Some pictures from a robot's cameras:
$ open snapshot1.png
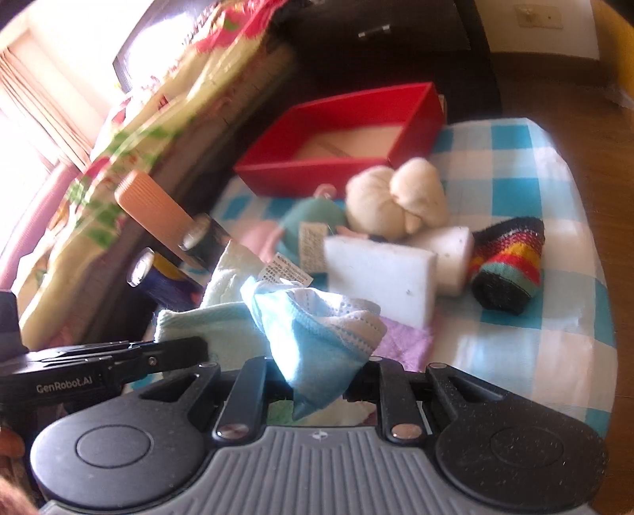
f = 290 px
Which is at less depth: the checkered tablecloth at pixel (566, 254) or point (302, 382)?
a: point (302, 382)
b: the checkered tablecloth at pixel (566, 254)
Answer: a
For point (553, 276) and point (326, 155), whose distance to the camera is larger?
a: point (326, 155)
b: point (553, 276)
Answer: a
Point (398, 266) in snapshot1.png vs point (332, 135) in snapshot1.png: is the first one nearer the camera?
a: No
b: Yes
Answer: b
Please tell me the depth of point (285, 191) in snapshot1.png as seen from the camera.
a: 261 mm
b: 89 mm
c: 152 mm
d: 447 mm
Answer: d
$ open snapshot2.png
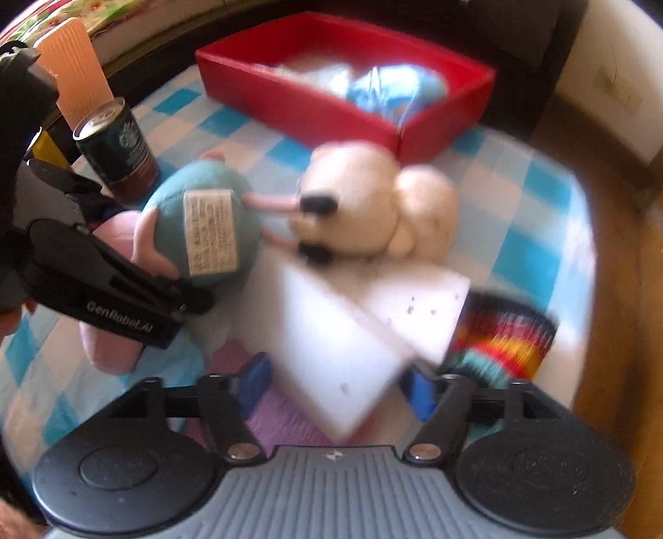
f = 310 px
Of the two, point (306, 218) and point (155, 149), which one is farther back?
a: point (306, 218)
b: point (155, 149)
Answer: b
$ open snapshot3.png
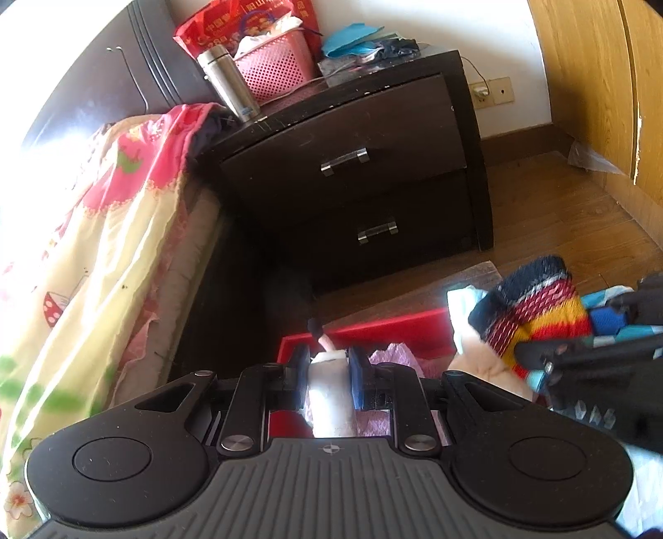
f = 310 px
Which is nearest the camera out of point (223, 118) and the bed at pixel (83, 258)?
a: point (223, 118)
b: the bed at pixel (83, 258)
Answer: b
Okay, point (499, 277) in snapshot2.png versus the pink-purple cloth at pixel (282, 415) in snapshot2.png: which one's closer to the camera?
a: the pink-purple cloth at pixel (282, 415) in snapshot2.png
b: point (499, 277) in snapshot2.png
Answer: a
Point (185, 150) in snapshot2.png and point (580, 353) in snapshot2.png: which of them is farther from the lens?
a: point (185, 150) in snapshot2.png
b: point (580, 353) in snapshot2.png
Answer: a
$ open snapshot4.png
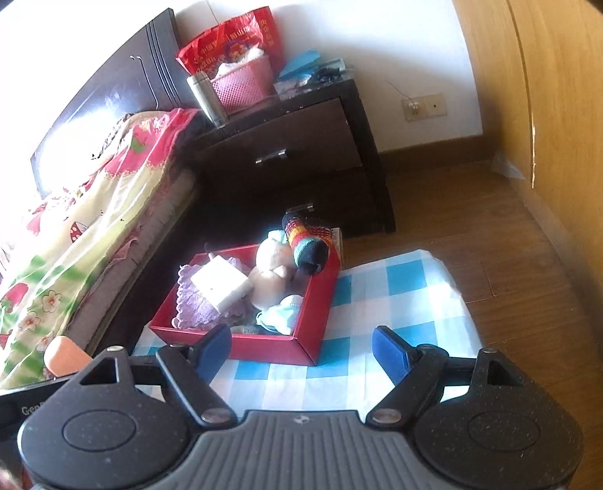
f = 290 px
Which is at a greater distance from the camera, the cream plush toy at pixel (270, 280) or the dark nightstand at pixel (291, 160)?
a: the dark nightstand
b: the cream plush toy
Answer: a
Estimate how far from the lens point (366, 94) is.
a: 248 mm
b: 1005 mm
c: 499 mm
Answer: b
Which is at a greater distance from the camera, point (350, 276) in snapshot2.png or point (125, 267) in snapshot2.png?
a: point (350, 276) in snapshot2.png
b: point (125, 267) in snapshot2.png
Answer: a
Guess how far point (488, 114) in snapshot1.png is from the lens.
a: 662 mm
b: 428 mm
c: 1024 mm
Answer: a
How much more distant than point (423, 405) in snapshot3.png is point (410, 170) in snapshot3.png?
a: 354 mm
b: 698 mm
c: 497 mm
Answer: c
